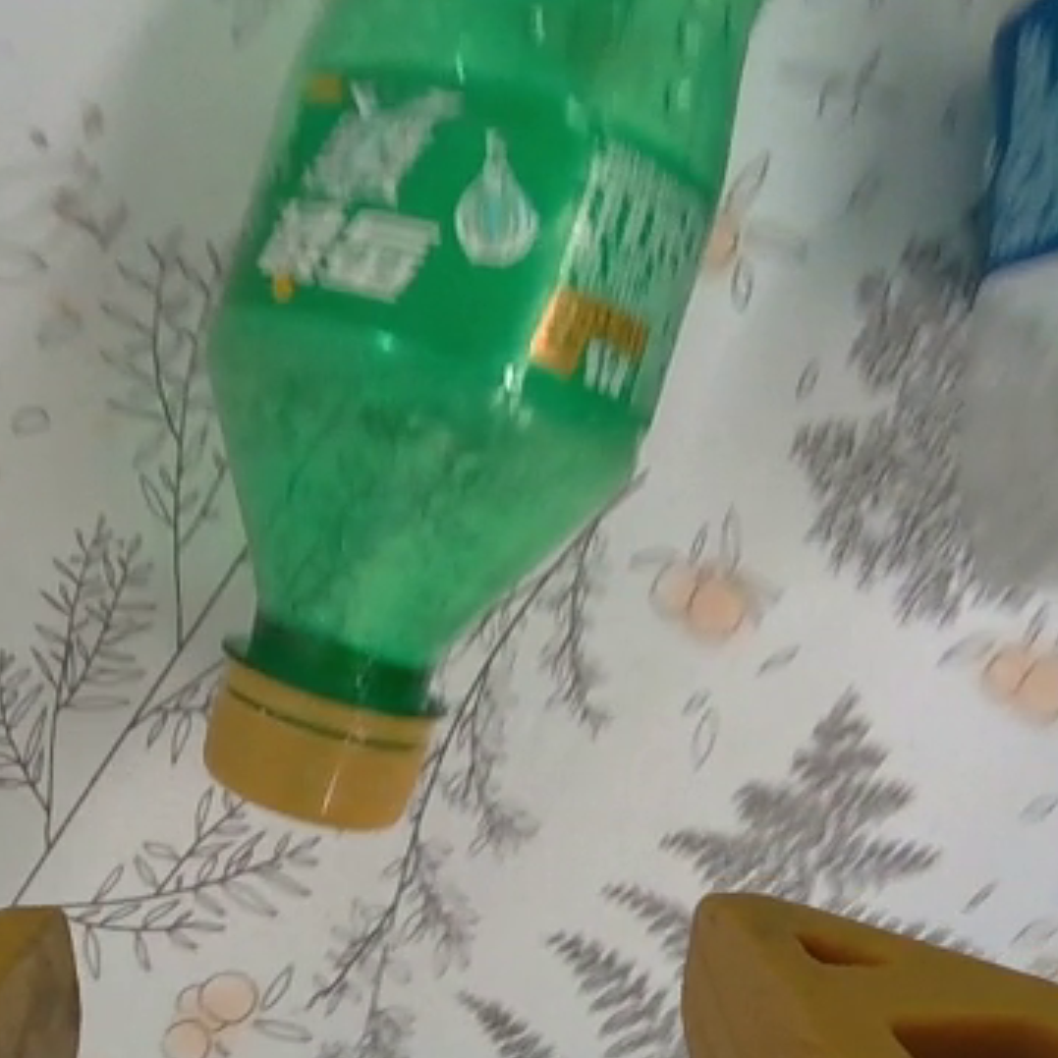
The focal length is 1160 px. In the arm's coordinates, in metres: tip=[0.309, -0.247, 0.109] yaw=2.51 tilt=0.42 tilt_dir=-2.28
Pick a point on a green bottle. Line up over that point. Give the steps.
Green bottle: at (461, 322)
Going straight down, the gripper lands at: (366, 782)
Offset right in the image ≈ 0.011 m
Offset up in the image ≈ 0.058 m
Image right, in the arm's axes = (cos(yaw), sin(yaw)) = (cos(2.51), sin(2.51)) = (-0.807, 0.590)
Image up, in the arm's axes = (-sin(yaw), cos(yaw)) = (-0.590, -0.807)
Move = offset right × image right + offset up × image up = 0.011 × (-0.807, 0.590) + 0.058 × (-0.590, -0.807) = (-0.043, -0.040) m
New position = tip + move = (0.309, -0.247) + (-0.043, -0.040) = (0.266, -0.287) m
Length of the move = √((-0.043)² + (-0.040)²) = 0.059 m
Lined up before the move (within 0.02 m)? 0.059 ≥ 0.02, so no
